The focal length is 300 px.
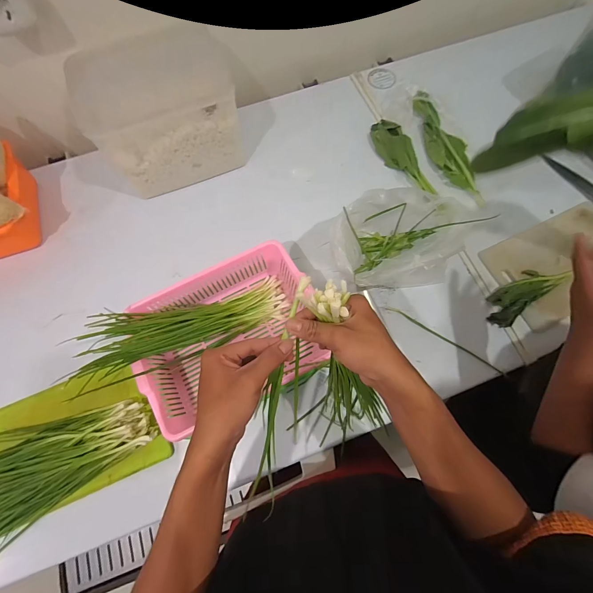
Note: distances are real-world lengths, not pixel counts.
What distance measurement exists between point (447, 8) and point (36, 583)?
261.5 cm

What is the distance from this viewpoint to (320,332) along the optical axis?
317mm

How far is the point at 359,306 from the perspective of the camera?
0.324 meters

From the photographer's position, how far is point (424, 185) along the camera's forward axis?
27.57 inches

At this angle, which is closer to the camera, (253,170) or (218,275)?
(218,275)

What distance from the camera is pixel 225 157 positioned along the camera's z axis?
0.690 meters

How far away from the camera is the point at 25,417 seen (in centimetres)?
56.9

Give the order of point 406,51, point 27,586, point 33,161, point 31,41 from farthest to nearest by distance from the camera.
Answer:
point 27,586 > point 406,51 > point 33,161 > point 31,41

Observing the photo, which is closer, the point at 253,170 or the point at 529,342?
the point at 529,342

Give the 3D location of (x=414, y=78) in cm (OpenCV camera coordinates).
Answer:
(31.7, -58.6, 80.8)

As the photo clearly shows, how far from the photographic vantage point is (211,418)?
0.285 meters

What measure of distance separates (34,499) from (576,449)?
82.4cm

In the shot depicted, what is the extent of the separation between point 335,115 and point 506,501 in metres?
0.844

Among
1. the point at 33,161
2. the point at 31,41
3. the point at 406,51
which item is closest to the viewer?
the point at 31,41

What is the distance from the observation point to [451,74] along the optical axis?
75.1cm

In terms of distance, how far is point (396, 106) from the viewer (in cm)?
76.8

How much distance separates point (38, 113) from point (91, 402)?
0.674m

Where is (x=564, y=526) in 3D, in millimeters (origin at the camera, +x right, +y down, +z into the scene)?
(246, 211, 275)

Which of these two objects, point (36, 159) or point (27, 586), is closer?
point (36, 159)

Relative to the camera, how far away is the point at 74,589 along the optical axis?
1.247 meters

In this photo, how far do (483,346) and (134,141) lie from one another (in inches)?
31.62

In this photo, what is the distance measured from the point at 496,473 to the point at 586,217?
0.641 metres

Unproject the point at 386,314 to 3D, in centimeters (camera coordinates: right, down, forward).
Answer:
(18.3, 3.7, 60.8)
